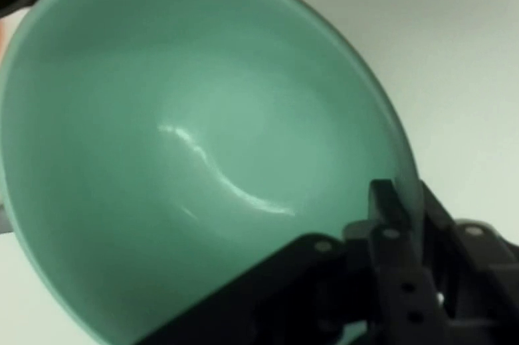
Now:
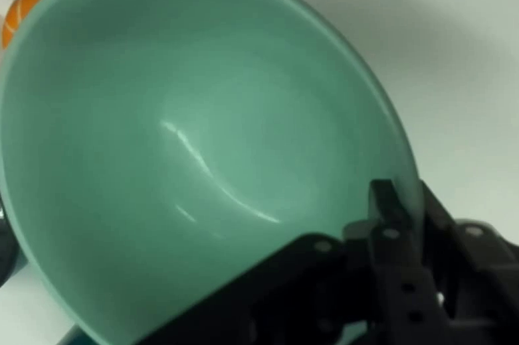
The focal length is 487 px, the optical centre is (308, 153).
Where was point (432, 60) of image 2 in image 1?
[495, 0]
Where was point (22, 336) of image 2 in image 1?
hidden
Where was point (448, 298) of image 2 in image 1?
on the gripper
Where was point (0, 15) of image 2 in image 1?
hidden
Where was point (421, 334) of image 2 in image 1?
on the gripper
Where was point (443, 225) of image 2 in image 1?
on the gripper
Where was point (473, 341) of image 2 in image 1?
on the gripper
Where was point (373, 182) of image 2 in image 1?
on the gripper
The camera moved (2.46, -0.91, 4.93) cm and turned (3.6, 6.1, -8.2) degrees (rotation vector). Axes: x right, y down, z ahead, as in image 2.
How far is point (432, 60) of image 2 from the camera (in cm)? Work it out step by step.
Match in image 1: (495, 0)
Lens distortion: small
Without the rotation = (495, 0) rotated by (-3.6, -6.1, 8.2) degrees = (452, 61)
Parallax in x = 452 − 432 = 20 px
Pixels from centre = 452 − 308 = 144 px
Depth = (focal length × move right − pixels from centre × move ahead) ÷ parallax = (487 × 2.46 − 144 × 4.93) ÷ 20 = (1198.02 − 709.92) ÷ 20 = 488.1 ÷ 20 = 24.4 cm
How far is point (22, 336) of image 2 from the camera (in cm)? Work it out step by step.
Match in image 1: hidden, so can't triangulate
Depth by eye ≈ 33.7 cm
